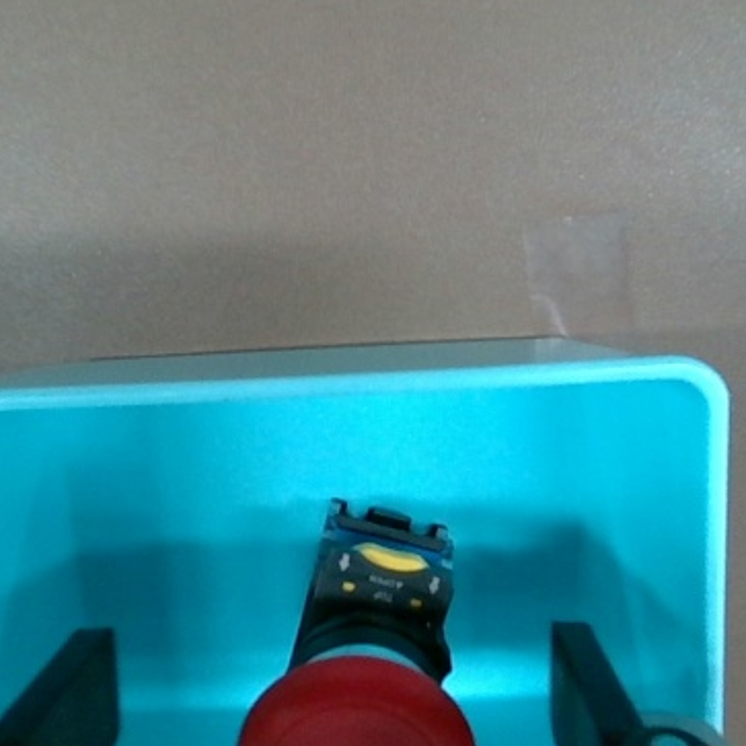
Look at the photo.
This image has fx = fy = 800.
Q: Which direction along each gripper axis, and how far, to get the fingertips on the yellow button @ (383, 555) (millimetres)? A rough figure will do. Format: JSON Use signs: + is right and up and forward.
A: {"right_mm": 10, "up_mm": 21, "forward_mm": -2}
